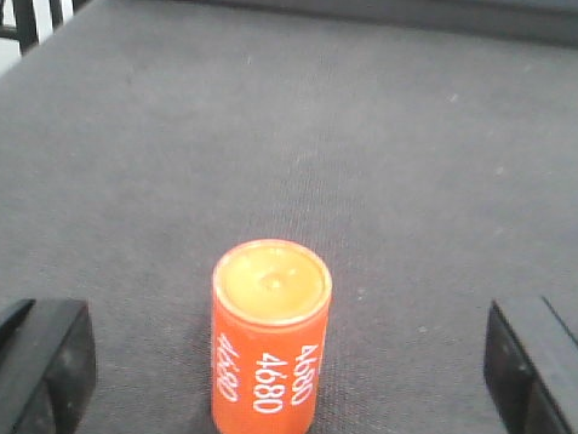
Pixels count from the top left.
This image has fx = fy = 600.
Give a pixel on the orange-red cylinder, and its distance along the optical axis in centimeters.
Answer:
(269, 347), 21.7 centimeters
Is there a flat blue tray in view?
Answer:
Nope.
